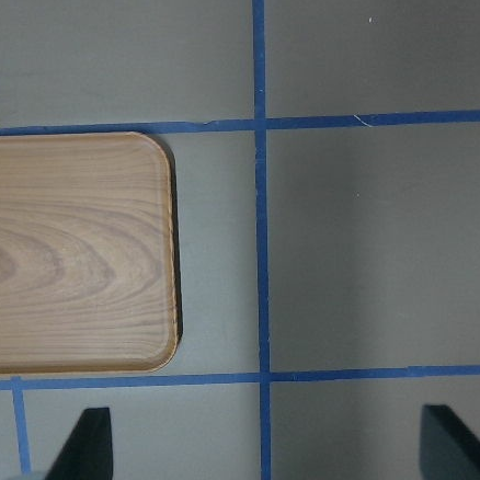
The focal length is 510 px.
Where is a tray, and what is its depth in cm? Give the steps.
Position in the image: (21, 250)
Edge pixels: (20, 136), (25, 371)
Apparent size = sqrt((25 - 20)**2 + (371 - 136)**2) = 235 px
Real size ~ 22.5 cm
Distance = focal length * real size / apparent size = 510 * 22.5 / 235 = 48.8 cm
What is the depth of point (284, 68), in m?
0.444
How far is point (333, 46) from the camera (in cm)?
44.0
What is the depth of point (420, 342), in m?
0.488
